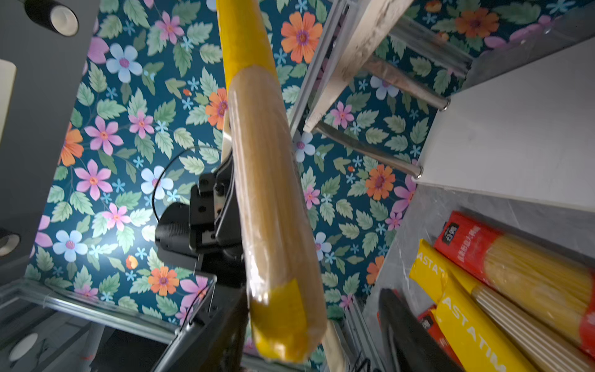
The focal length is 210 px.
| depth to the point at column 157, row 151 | 0.578 meters. |
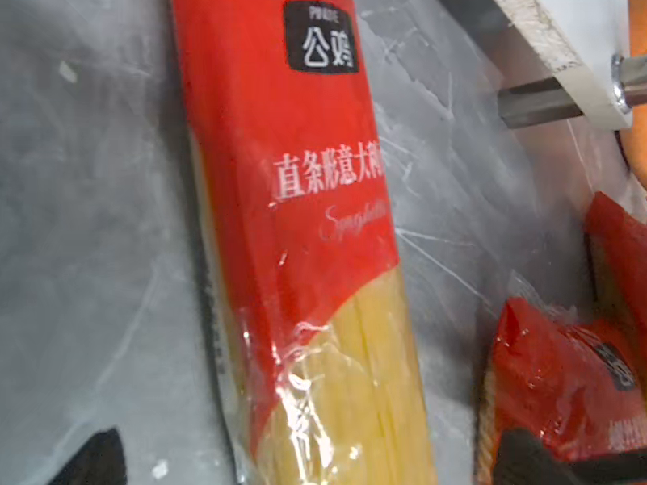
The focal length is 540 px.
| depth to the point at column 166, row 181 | 0.162 meters. |
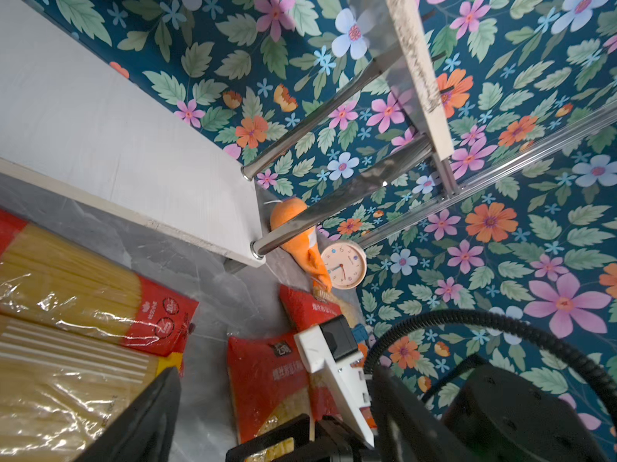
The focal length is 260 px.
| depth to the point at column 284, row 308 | 0.507 meters. |
